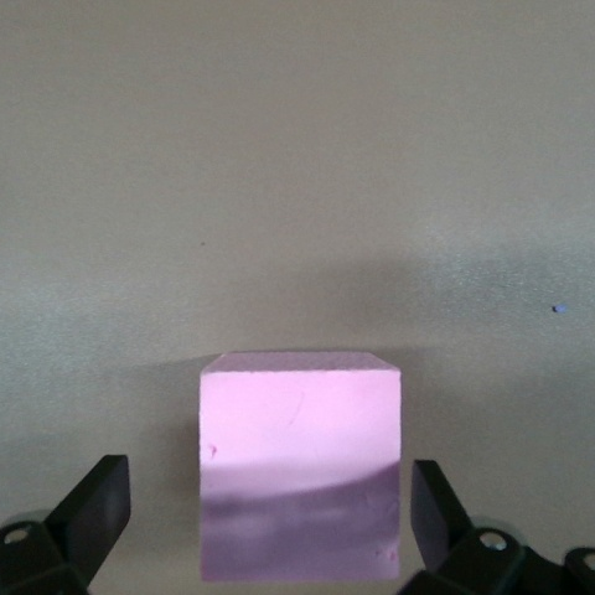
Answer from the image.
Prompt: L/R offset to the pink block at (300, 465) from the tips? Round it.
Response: right 0.01 m

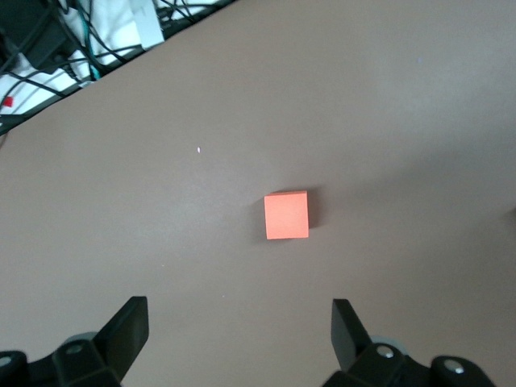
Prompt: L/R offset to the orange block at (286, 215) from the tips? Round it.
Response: right 0.05 m

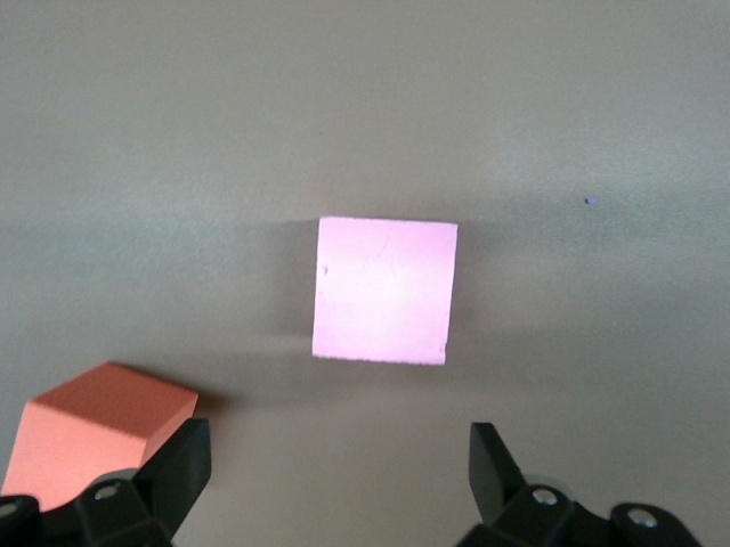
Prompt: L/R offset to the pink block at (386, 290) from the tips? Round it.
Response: right 0.02 m

